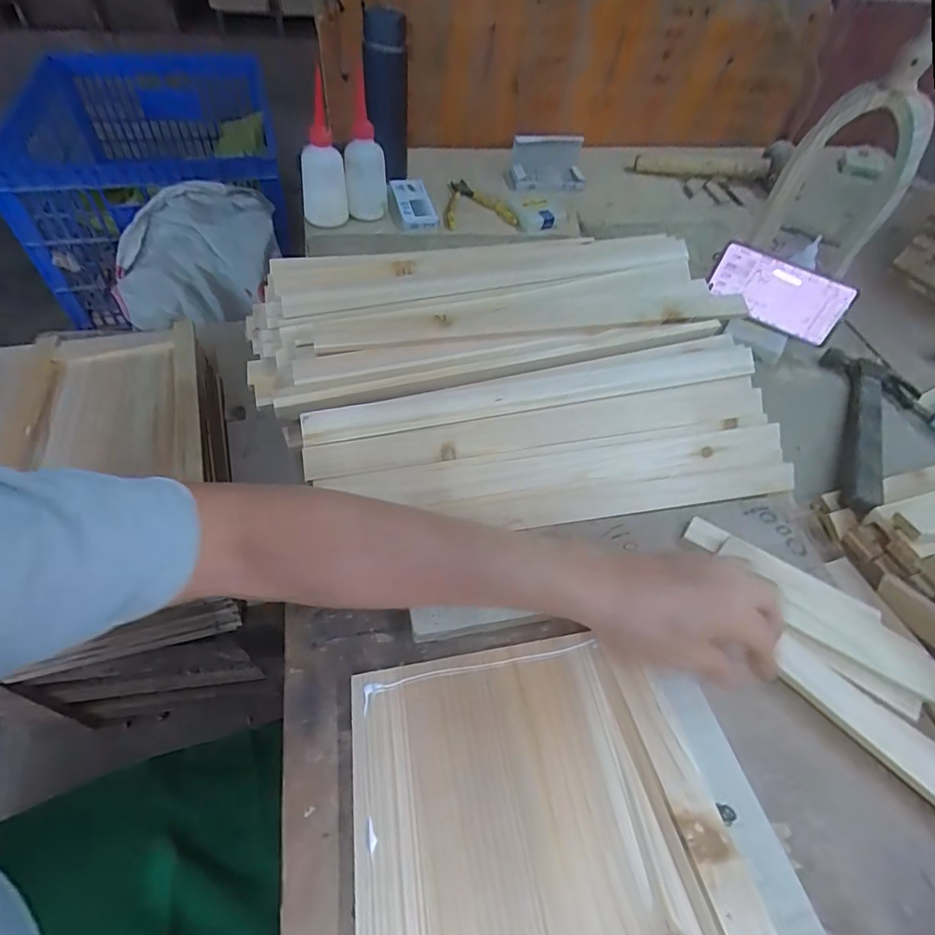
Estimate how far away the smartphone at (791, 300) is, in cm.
65.0
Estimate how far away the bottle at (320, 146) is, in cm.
70.9
